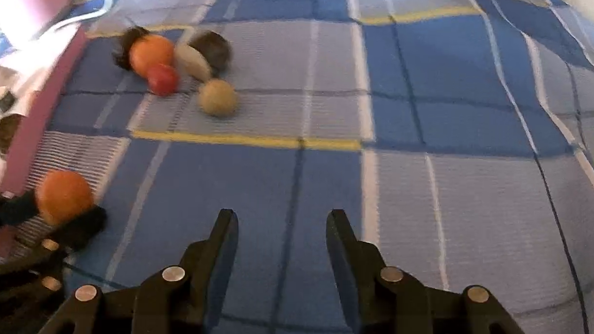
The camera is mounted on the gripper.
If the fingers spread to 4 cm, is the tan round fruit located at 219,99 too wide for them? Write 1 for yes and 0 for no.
0
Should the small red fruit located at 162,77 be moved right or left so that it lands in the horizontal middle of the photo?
right
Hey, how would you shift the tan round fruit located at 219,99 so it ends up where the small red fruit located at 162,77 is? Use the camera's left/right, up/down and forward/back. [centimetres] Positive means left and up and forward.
(+5.1, +2.1, +2.1)
